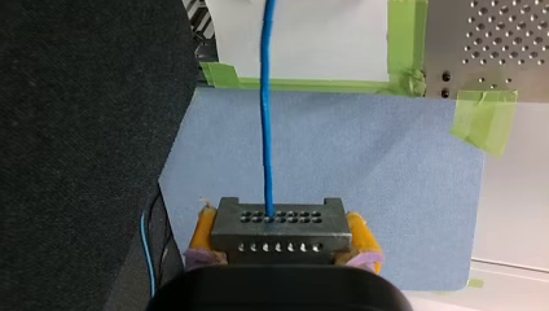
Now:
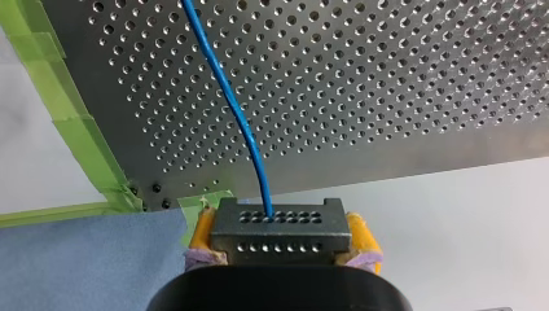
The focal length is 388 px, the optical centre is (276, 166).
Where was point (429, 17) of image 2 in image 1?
out of view
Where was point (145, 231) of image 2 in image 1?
[384, 115]
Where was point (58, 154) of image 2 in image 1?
[374, 32]
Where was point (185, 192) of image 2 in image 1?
[471, 85]
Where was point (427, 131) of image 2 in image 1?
out of view
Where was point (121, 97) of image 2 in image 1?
out of view
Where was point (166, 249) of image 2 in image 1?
[398, 135]
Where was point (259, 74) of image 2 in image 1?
out of view
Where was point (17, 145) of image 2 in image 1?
[342, 19]
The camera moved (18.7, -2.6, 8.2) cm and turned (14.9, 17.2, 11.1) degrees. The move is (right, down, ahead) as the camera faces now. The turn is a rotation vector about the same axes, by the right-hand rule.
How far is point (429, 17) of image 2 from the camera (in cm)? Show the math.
In image 1: out of view, so can't triangulate
Estimated depth ≈ 33.7 cm
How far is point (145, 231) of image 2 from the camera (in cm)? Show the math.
In image 1: (384, 115)
Lens distortion: small
Without the rotation = (384, 115) rotated by (-14.9, -17.2, -11.1) degrees = (263, 209)
Parallax in x = 263 − 145 = 118 px
Pixels from centre = 263 − 276 = -13 px
Depth = (focal length × move right − pixels from centre × move ahead) / parallax = (388 × 18.7 − (-13) × 8.2) / 118 = (7255.6 − (-106.6)) / 118 = 7362.2 / 118 = 62.4 cm
